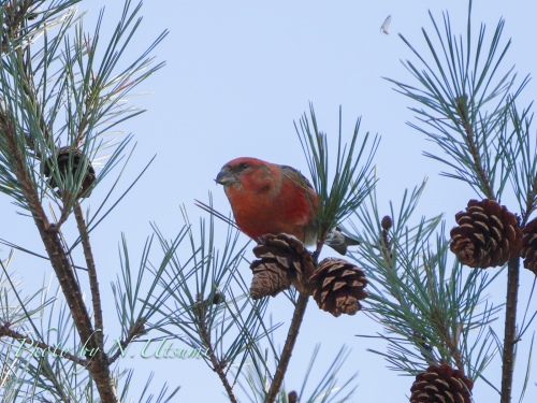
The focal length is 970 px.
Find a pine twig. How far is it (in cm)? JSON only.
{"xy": [91, 274], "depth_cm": 66.9}
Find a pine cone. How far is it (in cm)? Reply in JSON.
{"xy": [485, 234], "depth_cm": 58.8}
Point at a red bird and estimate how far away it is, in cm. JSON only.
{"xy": [274, 202], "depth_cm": 83.3}
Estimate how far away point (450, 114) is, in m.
0.648
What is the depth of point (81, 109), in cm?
61.7
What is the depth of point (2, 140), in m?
0.574
